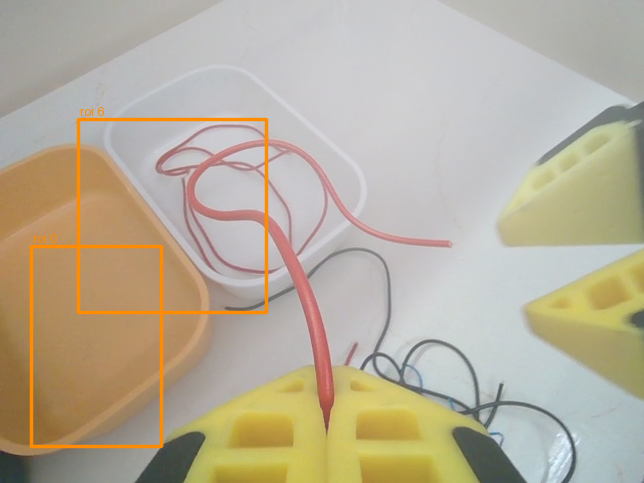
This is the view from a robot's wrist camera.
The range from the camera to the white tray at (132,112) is 389mm.
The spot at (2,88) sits 450mm from the camera.
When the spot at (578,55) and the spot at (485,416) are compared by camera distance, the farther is the spot at (578,55).
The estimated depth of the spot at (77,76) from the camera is 504mm.
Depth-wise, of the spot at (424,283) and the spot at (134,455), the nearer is the spot at (134,455).
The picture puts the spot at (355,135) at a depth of 458mm.
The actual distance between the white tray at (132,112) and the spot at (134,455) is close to 308mm.
